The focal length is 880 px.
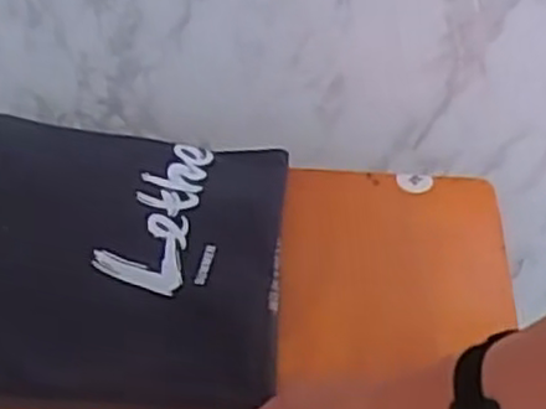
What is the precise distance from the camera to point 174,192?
2.845 feet

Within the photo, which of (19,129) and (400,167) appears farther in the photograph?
(400,167)

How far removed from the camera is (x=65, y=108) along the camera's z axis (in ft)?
3.216

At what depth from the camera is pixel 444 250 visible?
35.54 inches

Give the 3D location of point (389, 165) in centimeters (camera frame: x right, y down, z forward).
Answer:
(13.6, -4.6, 103.3)

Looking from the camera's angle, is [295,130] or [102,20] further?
[295,130]

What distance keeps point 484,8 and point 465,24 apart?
0.96 inches

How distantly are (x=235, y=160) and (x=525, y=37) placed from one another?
325mm

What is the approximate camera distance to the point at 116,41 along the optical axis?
3.003 feet

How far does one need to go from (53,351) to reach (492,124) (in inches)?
21.45

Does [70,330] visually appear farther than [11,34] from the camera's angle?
No

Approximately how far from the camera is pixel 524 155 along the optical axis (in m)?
1.019

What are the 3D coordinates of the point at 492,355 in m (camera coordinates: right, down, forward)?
(0.134, 0.092, 0.539)

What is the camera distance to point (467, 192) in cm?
95.7

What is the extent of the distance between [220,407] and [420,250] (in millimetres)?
277

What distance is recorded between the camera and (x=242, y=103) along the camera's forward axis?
971 mm

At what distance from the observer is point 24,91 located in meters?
0.961

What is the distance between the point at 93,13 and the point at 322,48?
238mm

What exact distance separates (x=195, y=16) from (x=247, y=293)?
294 millimetres

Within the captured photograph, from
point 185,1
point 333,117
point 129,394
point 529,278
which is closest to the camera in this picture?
point 129,394

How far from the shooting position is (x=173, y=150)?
90.7 centimetres

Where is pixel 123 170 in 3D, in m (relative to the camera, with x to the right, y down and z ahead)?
(-0.150, -0.034, 0.875)

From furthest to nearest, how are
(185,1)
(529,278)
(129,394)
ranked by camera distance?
(529,278) > (185,1) > (129,394)
